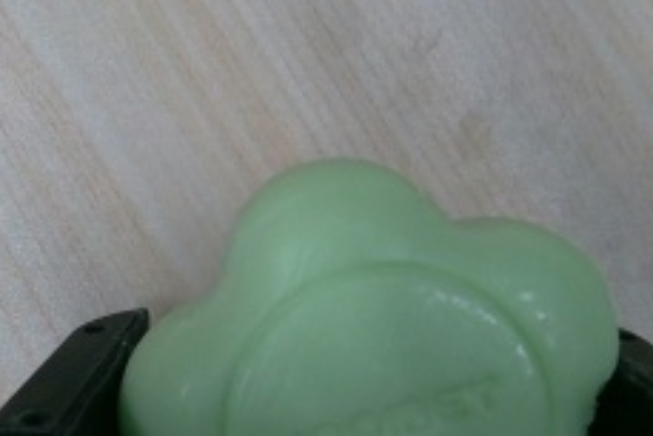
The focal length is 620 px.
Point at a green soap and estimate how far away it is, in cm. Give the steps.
Pixel: (357, 397)
Edge pixels: (124, 389), (588, 421)
Apparent size = sqrt((588 - 124)^2 + (421 - 389)^2) = 465 px
Physical size ≈ 5.1 cm
Depth = focal length * physical size / apparent size = 620 * 5.1 / 465 = 6.8 cm
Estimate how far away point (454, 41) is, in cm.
10.5
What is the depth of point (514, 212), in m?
0.107
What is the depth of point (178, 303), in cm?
10.7
